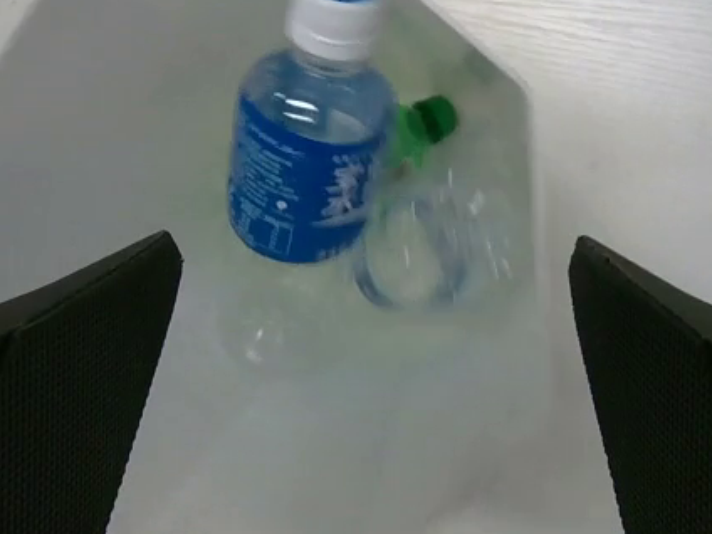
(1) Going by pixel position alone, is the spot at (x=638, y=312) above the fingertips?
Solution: No
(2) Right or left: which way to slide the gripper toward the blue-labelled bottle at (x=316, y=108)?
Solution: Left
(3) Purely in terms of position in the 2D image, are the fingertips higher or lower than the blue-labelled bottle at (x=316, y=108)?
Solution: Lower
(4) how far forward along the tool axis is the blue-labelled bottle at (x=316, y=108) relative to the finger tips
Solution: 10.0 cm
